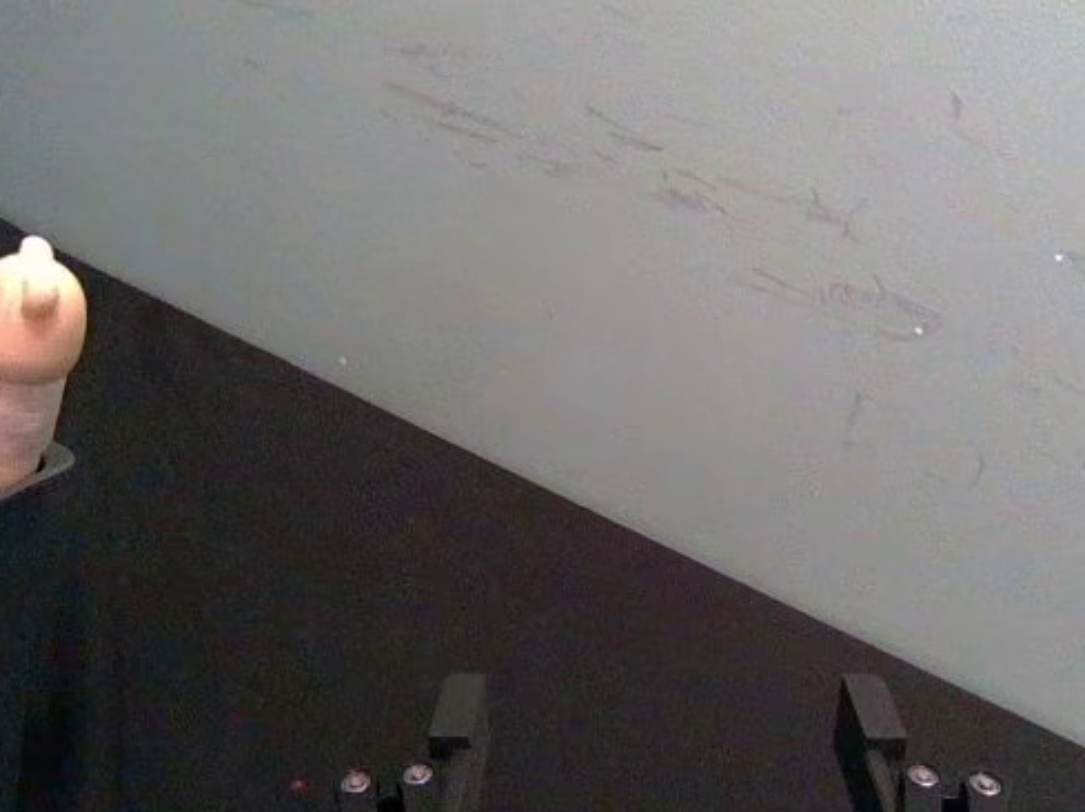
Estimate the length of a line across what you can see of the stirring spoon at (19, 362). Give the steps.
Actual size ~ 4.5 cm
Endpoints: (7, 488), (32, 237)
Size in pixels = sqrt((32 - 7)**2 + (488 - 237)**2) = 252 px
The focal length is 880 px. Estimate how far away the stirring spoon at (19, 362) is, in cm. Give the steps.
Distance from the camera = focal length * actual size / size in pixels = 880 * 4.5 / 252 = 15.7 cm
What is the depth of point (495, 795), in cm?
30.5
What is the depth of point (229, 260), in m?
0.47
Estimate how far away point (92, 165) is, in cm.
47.6
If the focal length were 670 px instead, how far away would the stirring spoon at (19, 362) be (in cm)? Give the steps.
Distance from the camera = focal length * actual size / size in pixels = 670 * 4.5 / 252 = 12.0 cm
